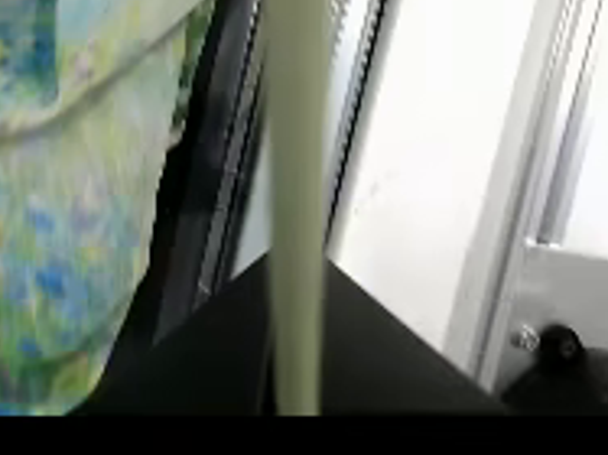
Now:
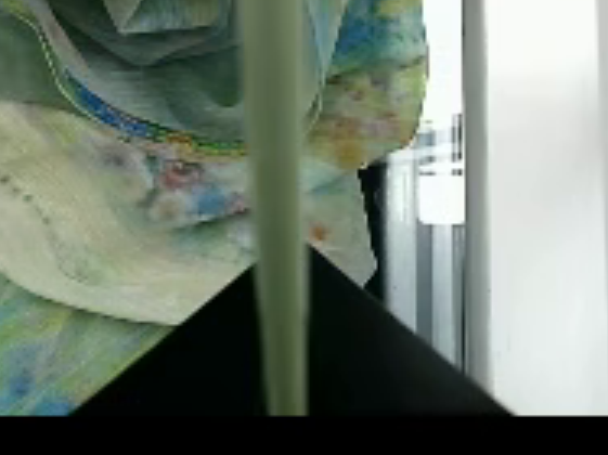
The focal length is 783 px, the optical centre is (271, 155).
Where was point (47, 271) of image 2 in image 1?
out of view
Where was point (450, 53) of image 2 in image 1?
out of view
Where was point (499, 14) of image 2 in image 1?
out of view
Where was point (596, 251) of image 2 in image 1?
out of view
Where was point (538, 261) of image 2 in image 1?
out of view
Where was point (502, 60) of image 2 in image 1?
out of view
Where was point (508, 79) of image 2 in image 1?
out of view
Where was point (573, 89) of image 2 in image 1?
out of view
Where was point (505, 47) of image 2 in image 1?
out of view
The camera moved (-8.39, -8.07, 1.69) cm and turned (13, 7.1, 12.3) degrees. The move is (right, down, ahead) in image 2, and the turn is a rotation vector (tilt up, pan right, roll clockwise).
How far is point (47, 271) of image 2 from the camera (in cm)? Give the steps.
In image 1: out of view, so can't triangulate
Depth ≈ 22.8 cm
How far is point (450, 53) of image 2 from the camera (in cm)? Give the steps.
In image 1: out of view, so can't triangulate
Depth ≈ 32.9 cm
